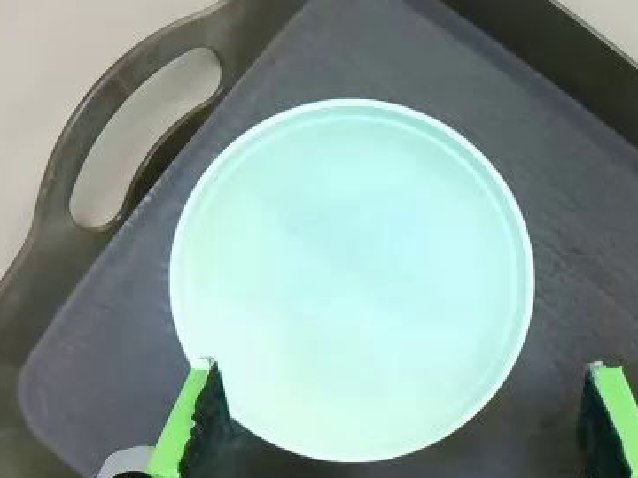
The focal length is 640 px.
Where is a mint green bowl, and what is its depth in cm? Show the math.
Position in the image: (355, 273)
Edges: (241, 137), (466, 422)
Apparent span = sqrt((466 - 241)^2 + (422 - 137)^2) = 363 px
Physical span: about 11.2 cm
Distance from the camera = focal length * physical span / apparent span = 640 * 11.2 / 363 = 19.7 cm
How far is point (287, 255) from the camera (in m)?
0.200
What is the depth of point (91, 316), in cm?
22.7
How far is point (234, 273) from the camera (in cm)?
19.2
